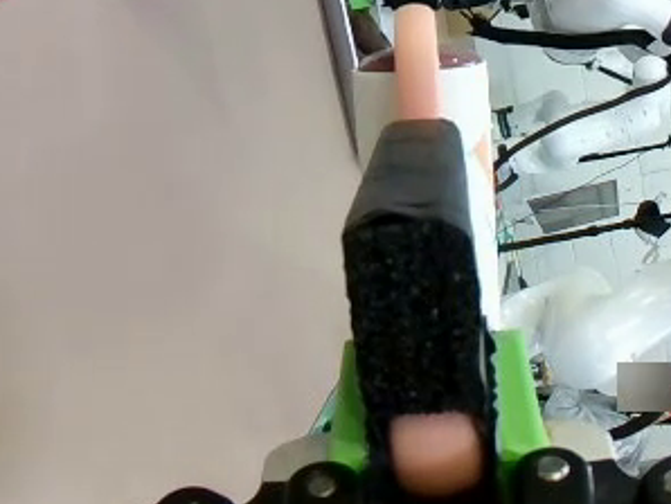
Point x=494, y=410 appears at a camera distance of 117 mm.
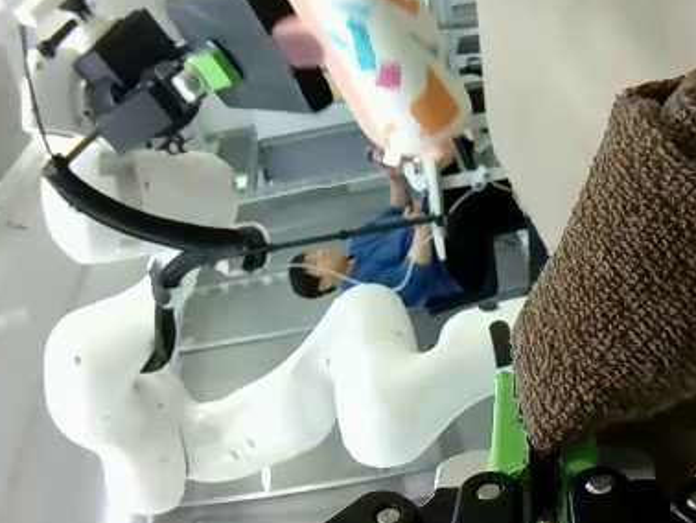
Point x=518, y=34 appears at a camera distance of 596 mm.
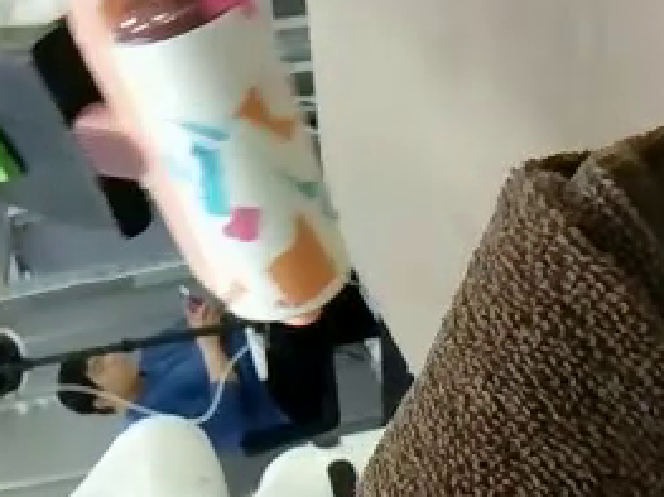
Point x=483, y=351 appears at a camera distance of 113 mm.
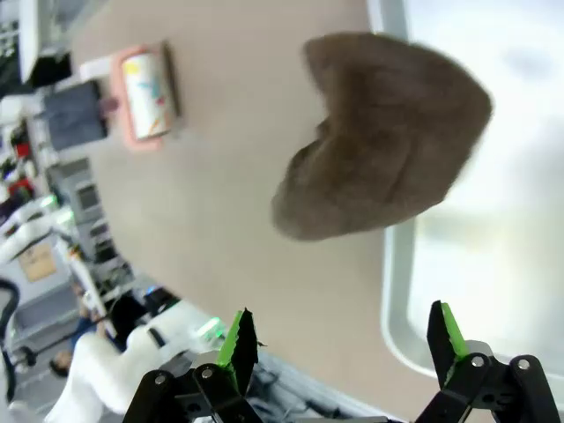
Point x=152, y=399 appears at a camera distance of 80 mm.
